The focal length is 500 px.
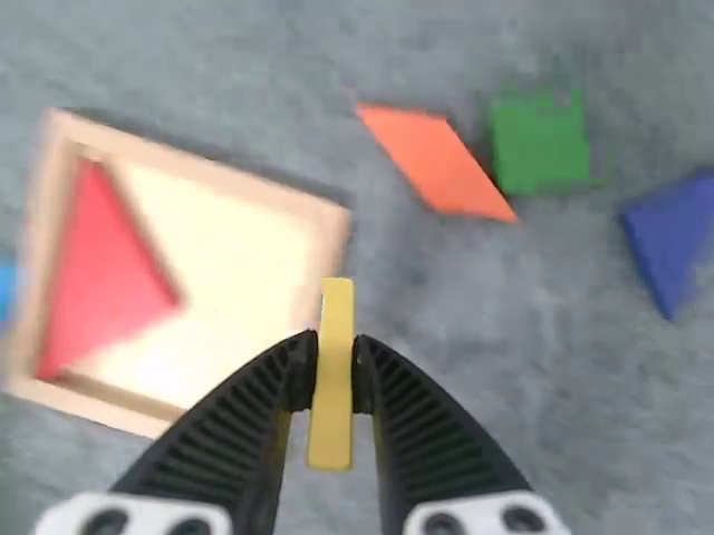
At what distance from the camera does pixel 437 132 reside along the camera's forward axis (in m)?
0.201

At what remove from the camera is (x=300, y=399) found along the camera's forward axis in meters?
0.113

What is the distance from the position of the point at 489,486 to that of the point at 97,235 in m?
0.187

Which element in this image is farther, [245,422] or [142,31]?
[142,31]

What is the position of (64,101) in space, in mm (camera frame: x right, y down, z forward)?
(-126, -69, 209)

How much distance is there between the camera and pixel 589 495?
0.235 meters

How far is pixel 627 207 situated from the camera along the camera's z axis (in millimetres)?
215

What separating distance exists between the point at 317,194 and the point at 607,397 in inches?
6.22

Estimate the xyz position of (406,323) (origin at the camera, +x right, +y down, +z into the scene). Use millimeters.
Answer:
(17, 25, 222)

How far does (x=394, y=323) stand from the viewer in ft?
0.728

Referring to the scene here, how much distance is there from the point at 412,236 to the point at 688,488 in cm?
17.6

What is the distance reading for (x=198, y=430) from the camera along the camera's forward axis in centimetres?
8.9

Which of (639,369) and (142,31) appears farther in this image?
(639,369)

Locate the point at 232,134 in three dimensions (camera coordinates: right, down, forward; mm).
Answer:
(-57, -56, 211)

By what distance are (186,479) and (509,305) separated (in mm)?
170

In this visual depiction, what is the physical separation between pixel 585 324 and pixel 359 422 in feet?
0.359

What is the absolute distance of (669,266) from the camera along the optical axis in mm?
210

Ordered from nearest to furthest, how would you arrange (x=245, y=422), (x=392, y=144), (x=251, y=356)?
(x=245, y=422) → (x=392, y=144) → (x=251, y=356)

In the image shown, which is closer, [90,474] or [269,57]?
[269,57]

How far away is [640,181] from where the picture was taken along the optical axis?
21.4cm

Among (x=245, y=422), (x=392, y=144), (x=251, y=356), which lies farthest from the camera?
(x=251, y=356)

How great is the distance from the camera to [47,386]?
0.218 metres
